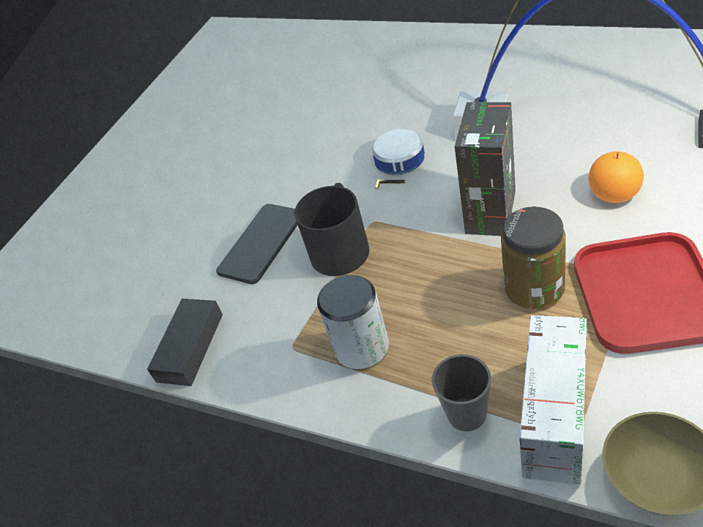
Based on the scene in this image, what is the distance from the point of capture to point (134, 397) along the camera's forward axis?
2181mm

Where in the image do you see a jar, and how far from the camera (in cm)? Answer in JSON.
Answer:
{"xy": [534, 257], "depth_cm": 89.8}

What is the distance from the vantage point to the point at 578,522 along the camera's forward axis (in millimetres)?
1680

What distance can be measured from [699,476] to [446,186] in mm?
569

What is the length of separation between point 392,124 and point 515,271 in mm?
477

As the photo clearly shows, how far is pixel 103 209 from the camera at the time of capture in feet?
4.290

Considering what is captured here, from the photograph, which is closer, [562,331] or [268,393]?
[562,331]

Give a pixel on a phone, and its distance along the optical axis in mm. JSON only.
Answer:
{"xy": [258, 244], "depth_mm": 1154}

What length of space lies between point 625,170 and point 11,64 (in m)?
3.623

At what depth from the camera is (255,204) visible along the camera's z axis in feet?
4.050

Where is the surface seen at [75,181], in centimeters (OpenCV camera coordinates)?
(-51.6, -15.3, 138.3)

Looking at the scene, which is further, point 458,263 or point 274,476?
point 274,476

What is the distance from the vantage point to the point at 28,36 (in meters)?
3.972

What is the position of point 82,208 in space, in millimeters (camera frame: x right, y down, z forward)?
(-481, -98, 1321)

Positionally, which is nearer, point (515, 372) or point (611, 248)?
point (515, 372)

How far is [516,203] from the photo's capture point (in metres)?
1.115

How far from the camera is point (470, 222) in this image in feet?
3.512

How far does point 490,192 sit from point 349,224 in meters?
0.199

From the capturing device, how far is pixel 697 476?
0.777 meters
